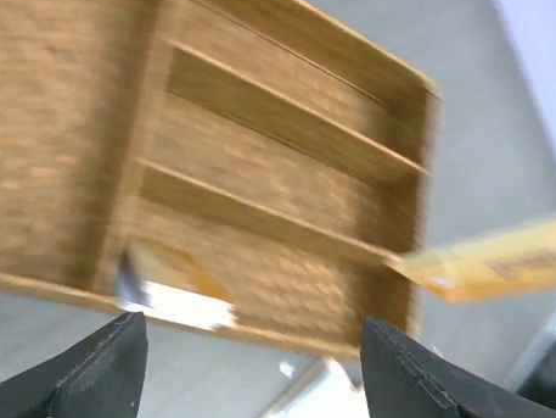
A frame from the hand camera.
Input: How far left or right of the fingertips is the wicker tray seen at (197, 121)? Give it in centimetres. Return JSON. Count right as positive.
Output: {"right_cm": -4.4}
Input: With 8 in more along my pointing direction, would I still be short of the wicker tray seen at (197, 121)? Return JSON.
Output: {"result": true}
